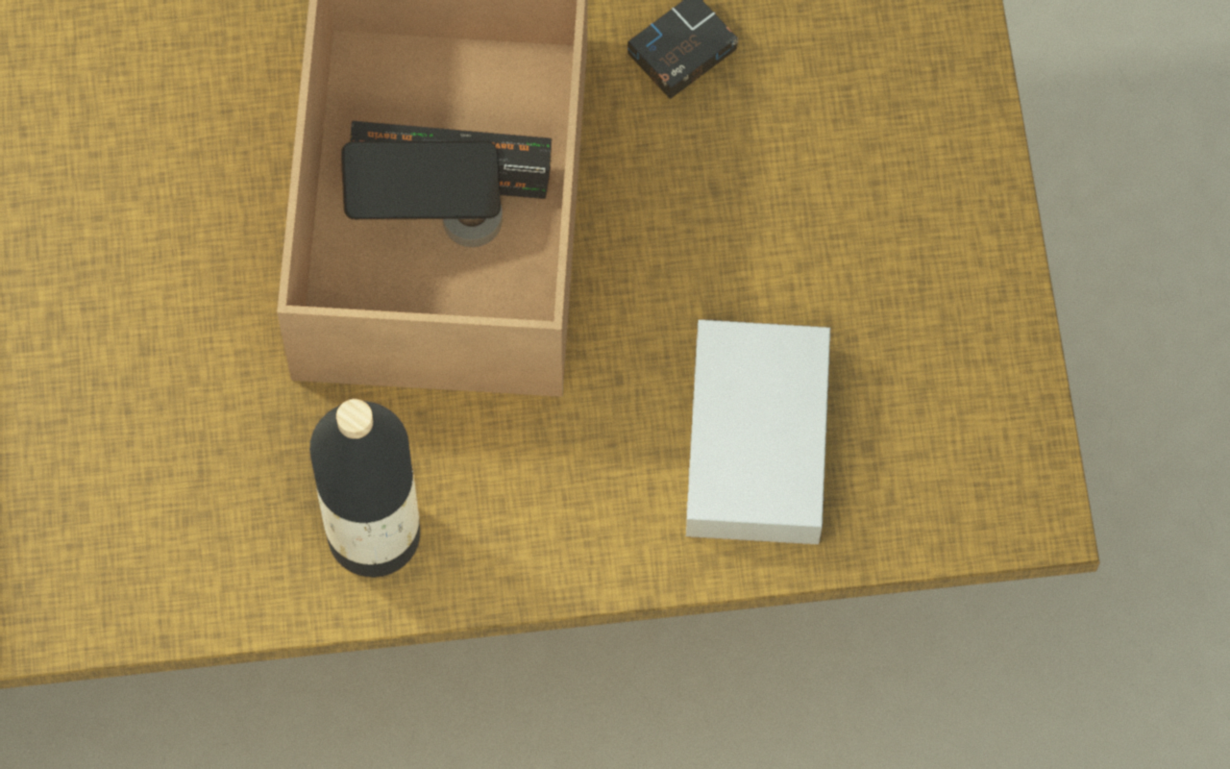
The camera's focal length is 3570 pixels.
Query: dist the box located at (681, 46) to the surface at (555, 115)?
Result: 14 cm
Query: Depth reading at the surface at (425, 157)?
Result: 340 cm
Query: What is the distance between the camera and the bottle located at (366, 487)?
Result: 313 cm
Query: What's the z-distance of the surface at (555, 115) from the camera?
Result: 352 cm
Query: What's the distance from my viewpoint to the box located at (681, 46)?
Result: 352 cm
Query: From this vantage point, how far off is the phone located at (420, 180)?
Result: 340 cm
